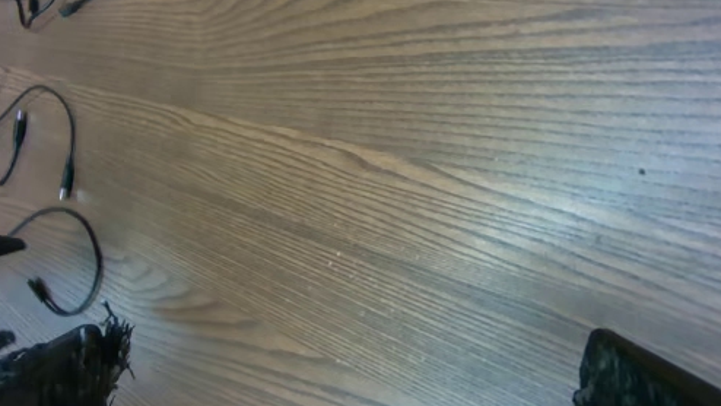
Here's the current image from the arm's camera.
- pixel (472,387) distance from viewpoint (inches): 12.6
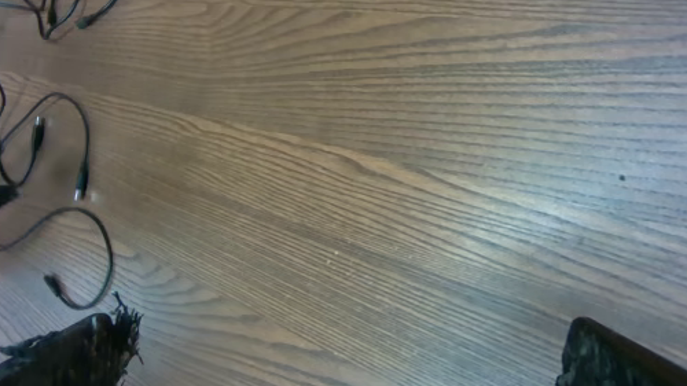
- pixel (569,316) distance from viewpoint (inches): 11.2
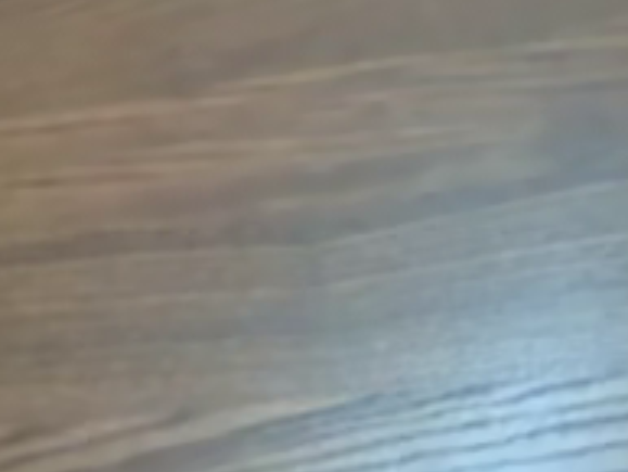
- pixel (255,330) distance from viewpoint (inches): 18.8
